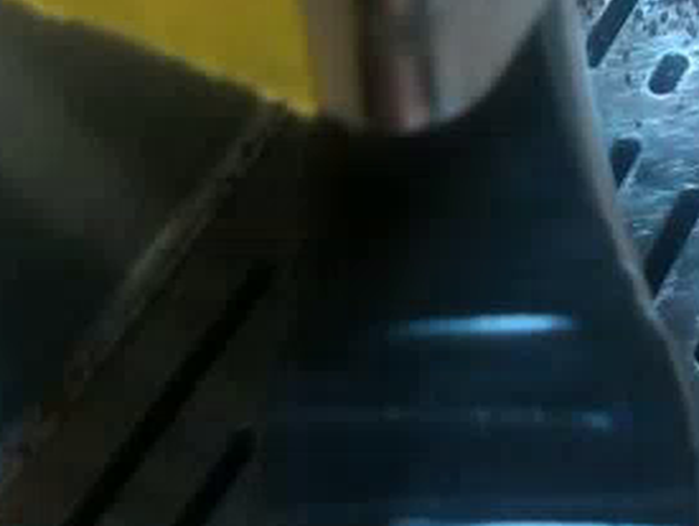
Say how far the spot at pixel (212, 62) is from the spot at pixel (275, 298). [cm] They're about 21.1 centimeters apart.
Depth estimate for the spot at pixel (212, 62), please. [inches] Close to 2.8 inches.
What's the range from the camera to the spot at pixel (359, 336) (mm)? I'd estimate 100 millimeters.
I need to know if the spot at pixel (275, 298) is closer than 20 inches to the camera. Yes.
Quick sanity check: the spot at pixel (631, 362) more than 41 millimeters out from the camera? Yes.
